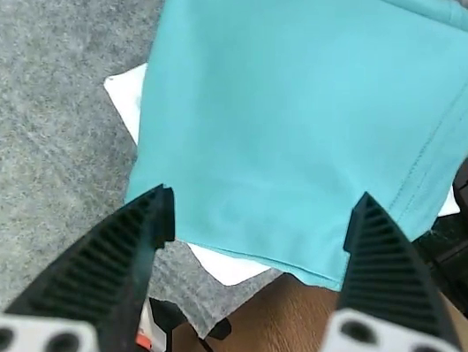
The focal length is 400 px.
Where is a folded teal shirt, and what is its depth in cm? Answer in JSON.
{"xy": [293, 107], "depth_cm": 20.4}
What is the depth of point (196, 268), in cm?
26.7
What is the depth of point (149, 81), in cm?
20.5
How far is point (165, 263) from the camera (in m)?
0.266
